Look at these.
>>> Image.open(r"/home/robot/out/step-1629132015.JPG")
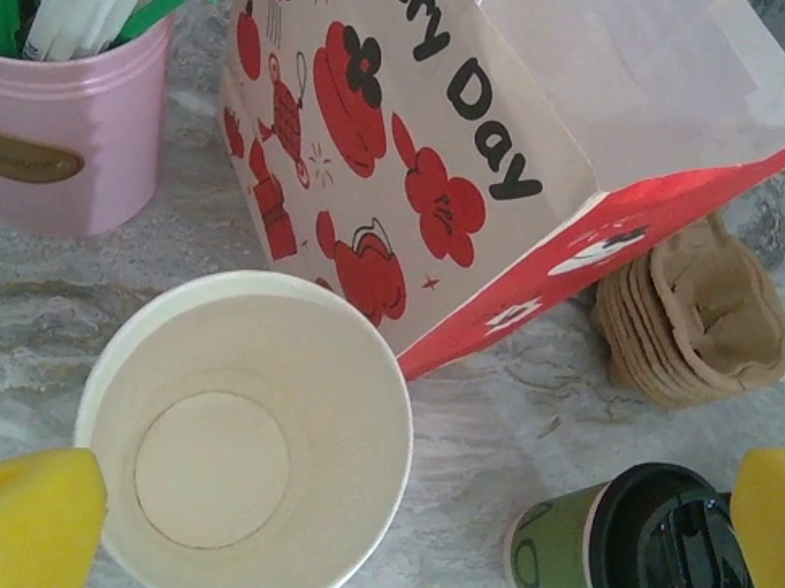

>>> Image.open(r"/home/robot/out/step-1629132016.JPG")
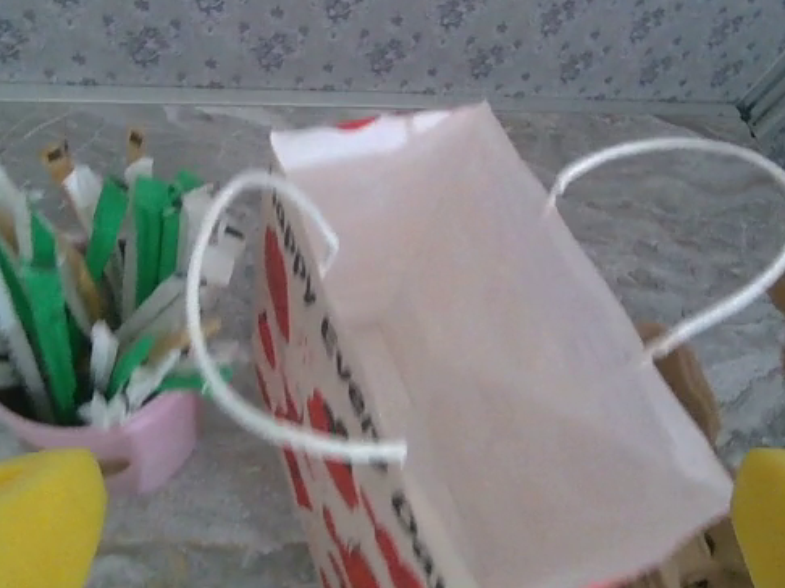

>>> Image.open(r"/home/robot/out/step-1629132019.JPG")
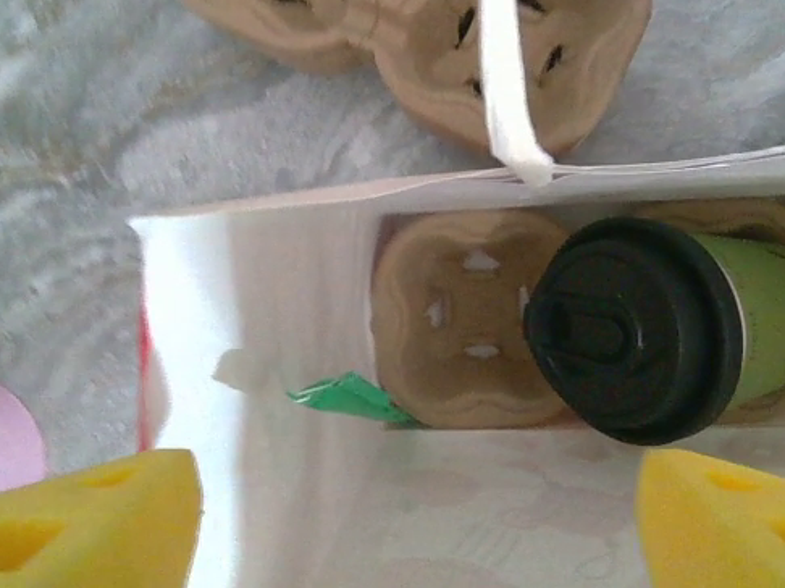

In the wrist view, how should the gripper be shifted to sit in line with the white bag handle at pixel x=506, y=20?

Right: 10 mm / up: 64 mm

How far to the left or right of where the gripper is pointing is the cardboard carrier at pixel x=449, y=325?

Right: 19 mm

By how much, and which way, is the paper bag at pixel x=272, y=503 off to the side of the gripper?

Left: 35 mm

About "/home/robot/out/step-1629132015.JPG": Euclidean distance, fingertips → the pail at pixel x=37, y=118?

~239 mm

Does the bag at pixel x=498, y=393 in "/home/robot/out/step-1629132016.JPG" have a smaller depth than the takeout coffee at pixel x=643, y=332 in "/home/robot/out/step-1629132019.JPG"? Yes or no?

No

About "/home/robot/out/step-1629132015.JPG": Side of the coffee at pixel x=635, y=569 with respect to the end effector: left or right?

Right

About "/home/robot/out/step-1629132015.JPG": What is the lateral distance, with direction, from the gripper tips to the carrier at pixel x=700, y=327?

Right: 199 mm

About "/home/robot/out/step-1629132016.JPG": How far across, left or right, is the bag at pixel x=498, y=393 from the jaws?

Right: 49 mm

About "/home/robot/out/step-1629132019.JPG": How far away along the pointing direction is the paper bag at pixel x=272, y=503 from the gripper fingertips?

~41 mm

